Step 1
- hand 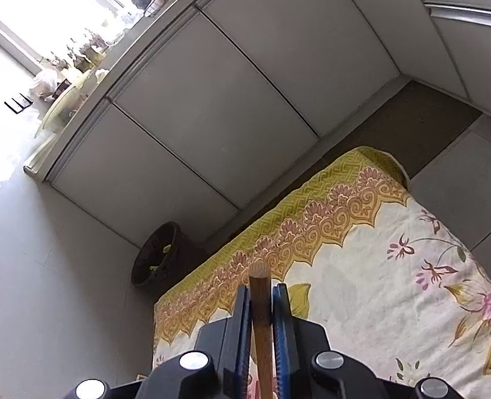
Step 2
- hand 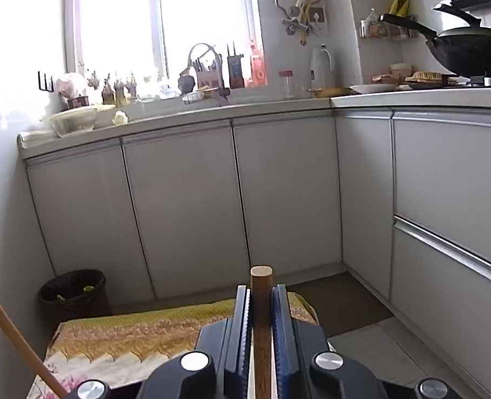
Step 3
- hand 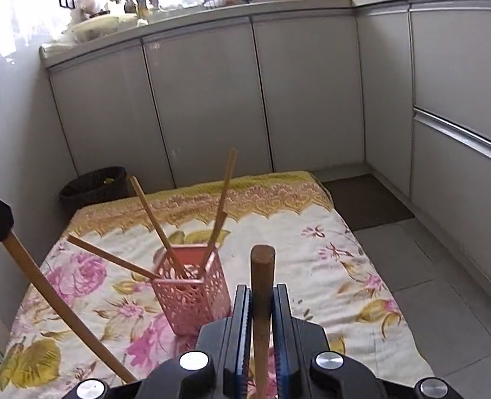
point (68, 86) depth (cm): 111.7
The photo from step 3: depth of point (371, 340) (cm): 35.0
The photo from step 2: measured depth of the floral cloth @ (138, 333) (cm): 68.1
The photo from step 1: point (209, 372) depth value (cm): 7.0
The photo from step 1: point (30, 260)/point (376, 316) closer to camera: point (376, 316)
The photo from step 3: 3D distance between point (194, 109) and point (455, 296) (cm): 106.9
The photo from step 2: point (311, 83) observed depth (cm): 168.3
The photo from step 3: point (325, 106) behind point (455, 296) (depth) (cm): 52.3
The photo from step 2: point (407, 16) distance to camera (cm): 132.5
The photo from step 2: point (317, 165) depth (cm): 128.6
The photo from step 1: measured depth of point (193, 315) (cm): 66.9
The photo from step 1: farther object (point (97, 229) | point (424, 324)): point (97, 229)
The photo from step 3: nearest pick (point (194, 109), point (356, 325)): point (356, 325)
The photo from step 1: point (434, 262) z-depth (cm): 38.2
